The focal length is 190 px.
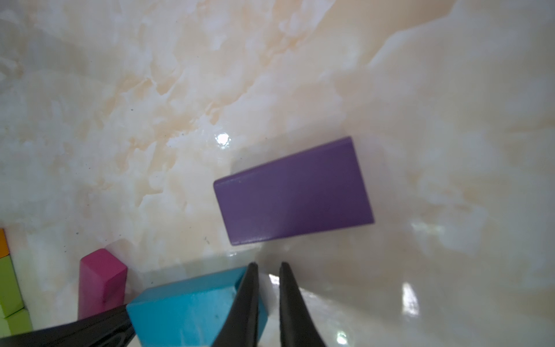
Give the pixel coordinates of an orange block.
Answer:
[2,246]

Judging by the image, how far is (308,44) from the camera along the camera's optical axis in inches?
3.13

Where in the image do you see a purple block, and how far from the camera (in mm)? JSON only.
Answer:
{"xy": [294, 192], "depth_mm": 75}

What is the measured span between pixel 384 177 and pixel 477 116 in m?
0.033

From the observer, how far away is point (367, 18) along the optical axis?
0.071 meters

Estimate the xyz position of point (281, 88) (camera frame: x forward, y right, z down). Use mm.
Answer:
(86, 4, -33)

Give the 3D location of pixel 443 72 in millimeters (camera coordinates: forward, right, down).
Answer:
(66, 58, -30)

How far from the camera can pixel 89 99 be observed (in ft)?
0.432

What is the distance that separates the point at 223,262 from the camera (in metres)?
0.110

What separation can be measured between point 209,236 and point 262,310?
4.6 centimetres

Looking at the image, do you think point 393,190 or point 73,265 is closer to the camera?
point 393,190

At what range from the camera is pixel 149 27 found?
106 millimetres

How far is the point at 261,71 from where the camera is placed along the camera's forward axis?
0.088 meters

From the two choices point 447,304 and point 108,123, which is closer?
point 447,304

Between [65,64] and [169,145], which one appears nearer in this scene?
[169,145]

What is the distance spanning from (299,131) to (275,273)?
68 mm

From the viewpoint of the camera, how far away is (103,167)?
0.136 meters

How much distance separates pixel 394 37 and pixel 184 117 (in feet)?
0.329

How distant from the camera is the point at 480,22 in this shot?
6.1 centimetres
